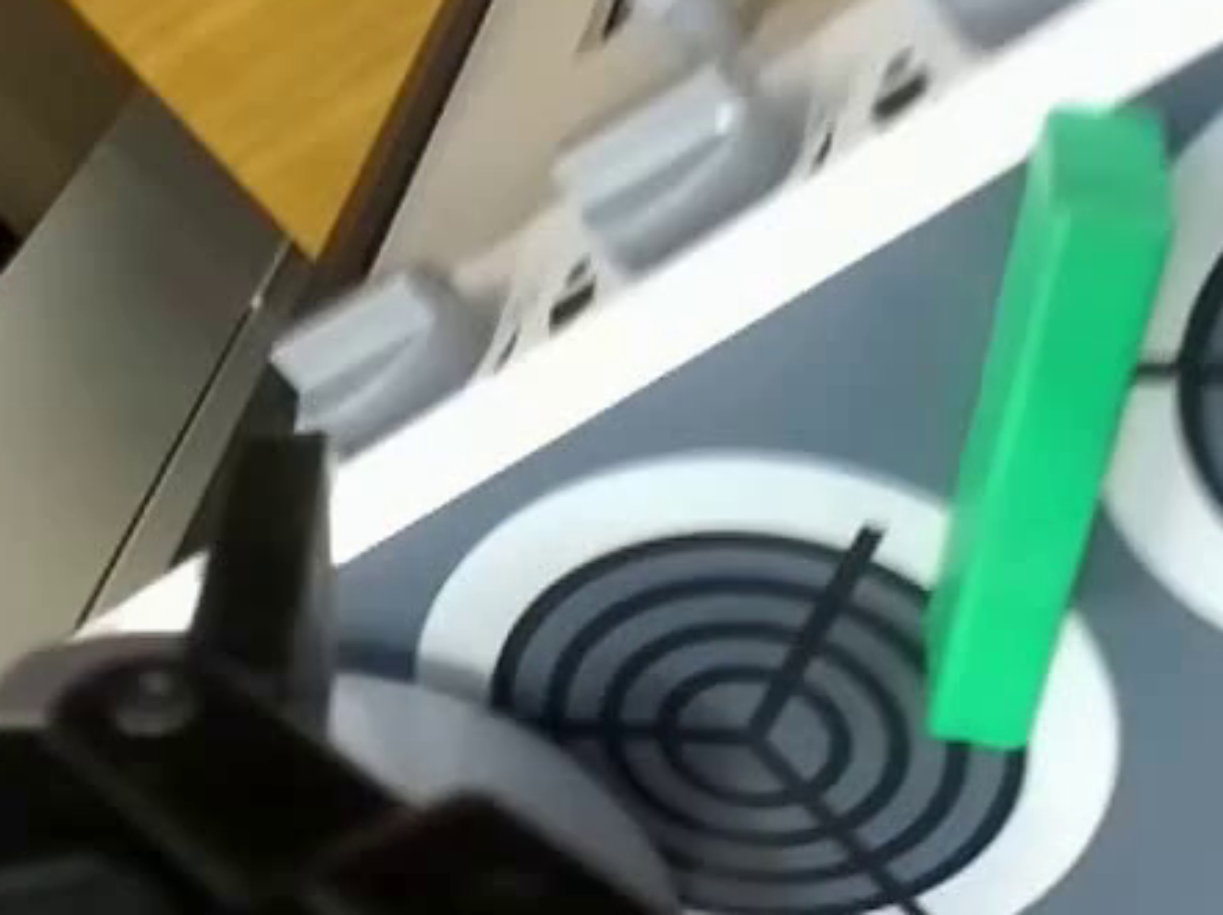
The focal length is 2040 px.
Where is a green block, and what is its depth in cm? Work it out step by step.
Position in the image: (1046, 447)
Edge pixels: (972, 408), (1115, 441)
Span in the image = sqrt((1115 - 972)^2 + (441 - 408)^2) = 147 px
Actual span ≈ 1.9 cm
Depth = focal length * actual span / span in the image = 2040 * 1.9 / 147 = 26.4 cm
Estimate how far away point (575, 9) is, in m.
0.53
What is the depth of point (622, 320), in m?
0.31
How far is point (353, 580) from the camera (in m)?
0.34
